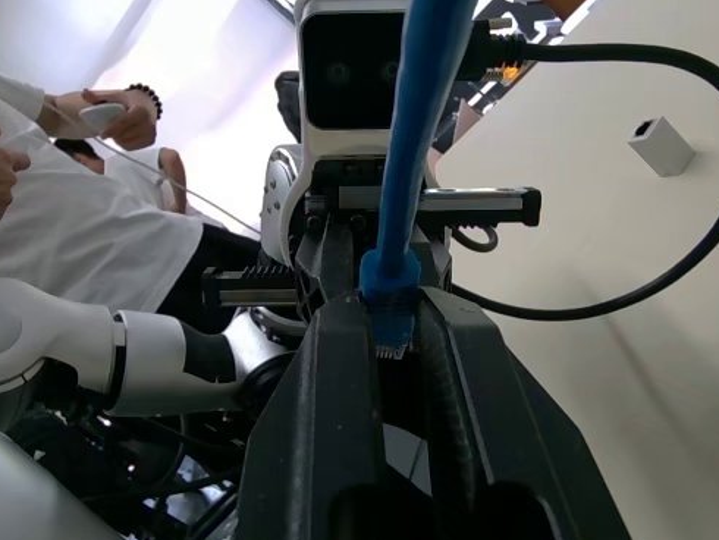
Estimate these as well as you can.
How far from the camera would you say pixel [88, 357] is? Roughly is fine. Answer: 31 cm.
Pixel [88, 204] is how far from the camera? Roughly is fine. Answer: 93 cm.
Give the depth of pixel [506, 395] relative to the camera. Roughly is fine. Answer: 7 cm.
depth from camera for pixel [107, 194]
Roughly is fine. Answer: 94 cm.
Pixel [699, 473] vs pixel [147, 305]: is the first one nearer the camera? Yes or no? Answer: Yes.
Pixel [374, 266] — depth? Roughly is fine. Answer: 10 cm.
